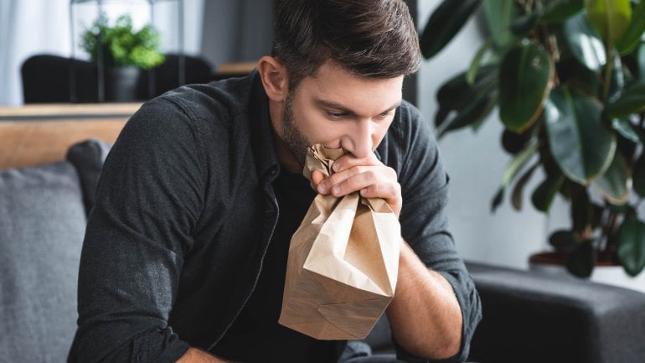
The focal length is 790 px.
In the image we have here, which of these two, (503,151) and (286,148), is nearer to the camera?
(286,148)

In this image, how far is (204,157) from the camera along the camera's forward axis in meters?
1.12

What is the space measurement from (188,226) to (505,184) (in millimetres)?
1332

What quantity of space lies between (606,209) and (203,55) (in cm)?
234

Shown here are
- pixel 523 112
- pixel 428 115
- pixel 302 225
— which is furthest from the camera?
pixel 428 115

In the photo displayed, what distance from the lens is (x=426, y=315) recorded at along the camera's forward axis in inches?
48.1

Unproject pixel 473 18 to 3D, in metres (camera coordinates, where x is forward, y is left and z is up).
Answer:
(2.41, -0.46, 0.49)

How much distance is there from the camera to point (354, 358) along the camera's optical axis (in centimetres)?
142

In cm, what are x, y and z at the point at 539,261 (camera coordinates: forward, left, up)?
(226, -62, -23)

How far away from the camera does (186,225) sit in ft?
3.59

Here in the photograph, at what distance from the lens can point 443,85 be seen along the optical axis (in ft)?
7.14

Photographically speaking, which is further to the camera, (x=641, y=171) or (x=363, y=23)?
(x=641, y=171)

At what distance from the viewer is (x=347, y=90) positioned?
1.07 meters

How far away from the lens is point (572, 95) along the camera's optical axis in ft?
6.37

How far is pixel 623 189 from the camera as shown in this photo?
1.93 meters

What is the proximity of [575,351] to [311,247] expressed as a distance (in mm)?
758

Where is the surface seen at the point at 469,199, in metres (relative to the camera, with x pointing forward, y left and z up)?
(2.49, -0.46, -0.06)

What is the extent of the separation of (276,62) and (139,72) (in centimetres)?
102

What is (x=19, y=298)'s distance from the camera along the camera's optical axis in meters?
1.38

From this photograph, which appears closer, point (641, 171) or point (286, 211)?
point (286, 211)

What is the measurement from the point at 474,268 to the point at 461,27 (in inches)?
23.9

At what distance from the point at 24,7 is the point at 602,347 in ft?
10.2

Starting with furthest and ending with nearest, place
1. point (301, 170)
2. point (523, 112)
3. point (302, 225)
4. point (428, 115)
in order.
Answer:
1. point (428, 115)
2. point (523, 112)
3. point (301, 170)
4. point (302, 225)
